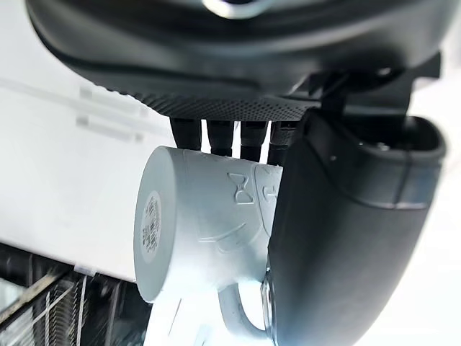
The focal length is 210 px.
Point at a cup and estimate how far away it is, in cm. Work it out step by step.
Position in the image: (202, 224)
Opposite edges: (192, 292), (214, 155)
Span in the image = √((214 − 192)² + (292 − 155)²) = 139 px
Real span ≈ 6.2 cm
Depth = focal length × real span / span in the image = 210 × 6.2 / 139 = 9.4 cm
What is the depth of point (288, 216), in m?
0.062
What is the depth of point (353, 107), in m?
0.048
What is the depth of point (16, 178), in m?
0.524
